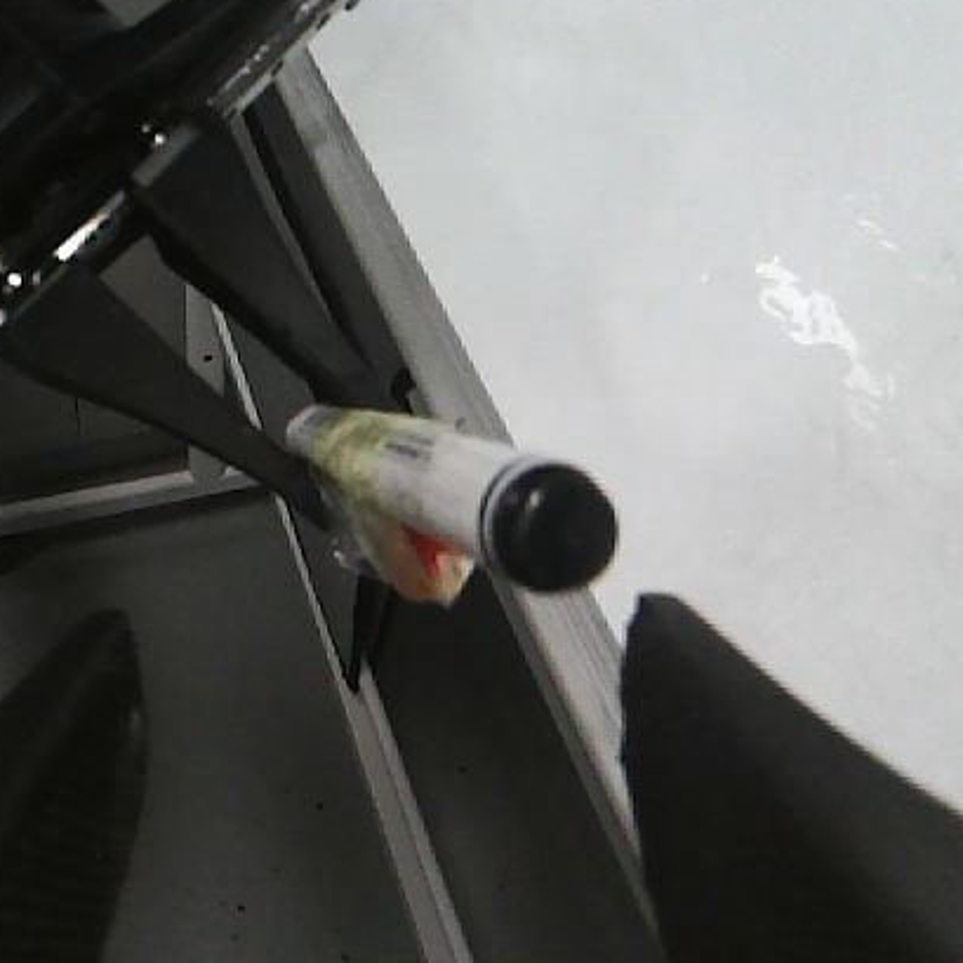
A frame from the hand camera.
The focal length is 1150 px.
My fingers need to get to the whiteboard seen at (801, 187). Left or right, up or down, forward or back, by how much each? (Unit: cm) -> Right by 11.2 centimetres, up by 0.9 centimetres, forward by 20.4 centimetres.
